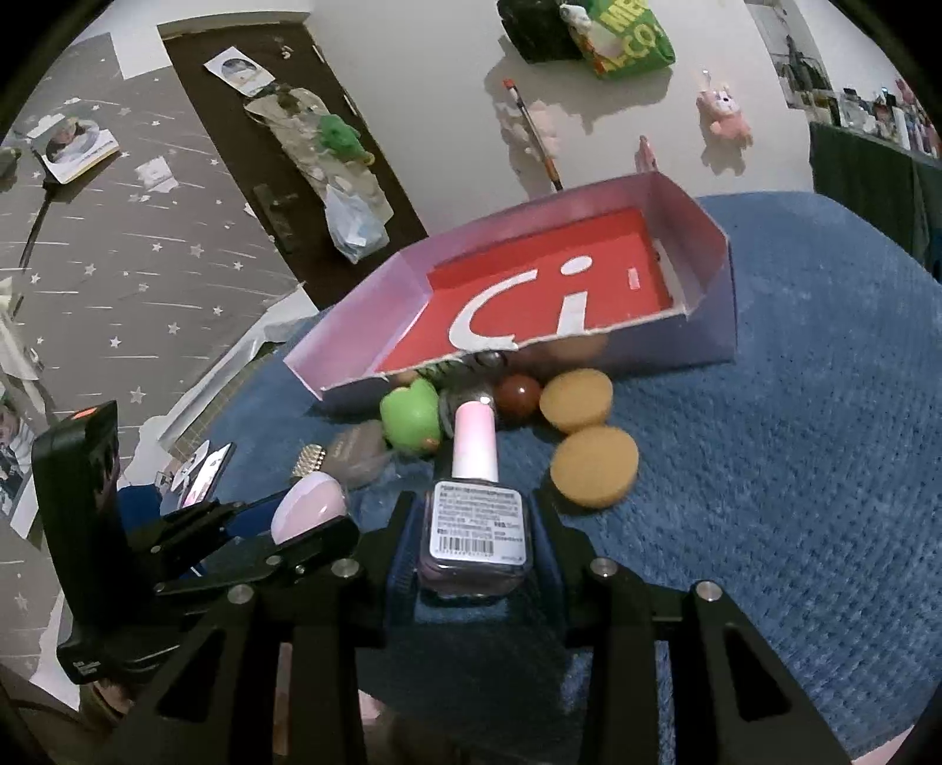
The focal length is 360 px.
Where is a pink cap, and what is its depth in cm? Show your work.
Pixel: (474, 442)
Edge pixels: (453, 441), (496, 441)
Apparent size = 496 − 453 = 43 px
Actual size ≈ 1.6 cm
Distance from the camera = focal length × actual size / apparent size = 360 × 1.6 / 43 = 13.4 cm
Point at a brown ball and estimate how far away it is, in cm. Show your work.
Pixel: (517, 396)
Edge pixels: (513, 374), (524, 420)
Apparent size = √((524 − 513)² + (420 − 374)²) = 47 px
Actual size ≈ 2.5 cm
Distance from the camera = focal length × actual size / apparent size = 360 × 2.5 / 47 = 19.1 cm
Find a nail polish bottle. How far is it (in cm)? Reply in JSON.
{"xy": [477, 530], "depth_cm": 10.5}
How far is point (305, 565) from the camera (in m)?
0.139
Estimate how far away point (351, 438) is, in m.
0.234
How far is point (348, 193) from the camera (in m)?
1.077
